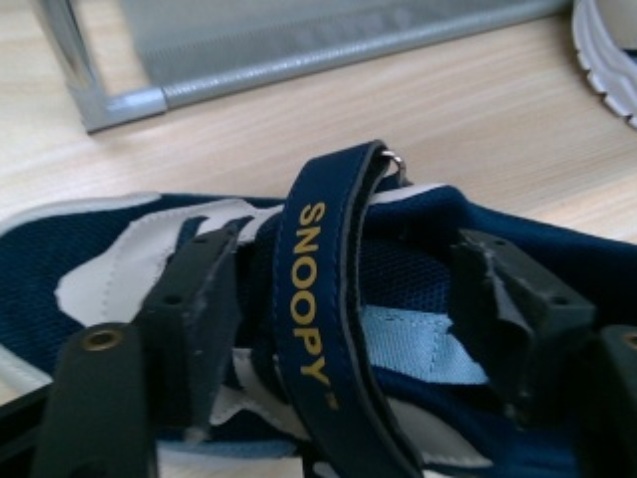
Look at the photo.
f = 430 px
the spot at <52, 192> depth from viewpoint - 17.6 cm
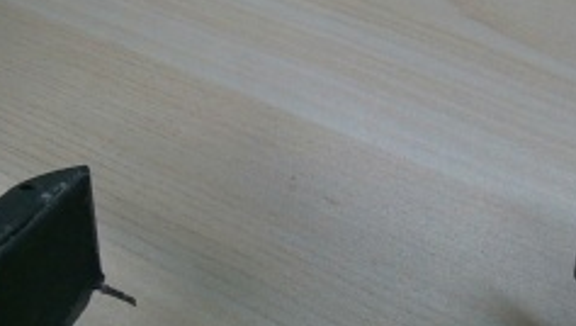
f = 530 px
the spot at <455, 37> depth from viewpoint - 15.0 cm
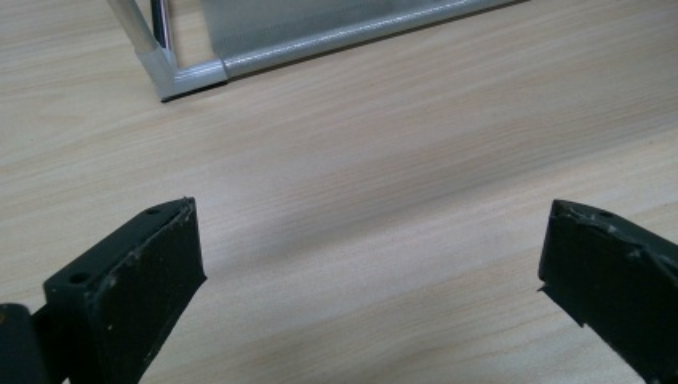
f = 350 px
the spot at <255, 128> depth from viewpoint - 16.6 cm
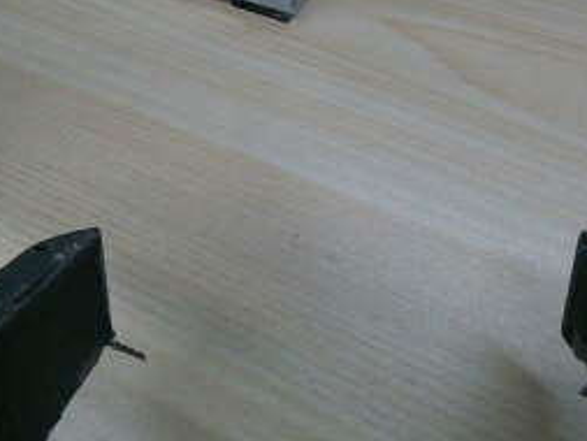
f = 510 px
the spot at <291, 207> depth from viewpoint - 13.2 cm
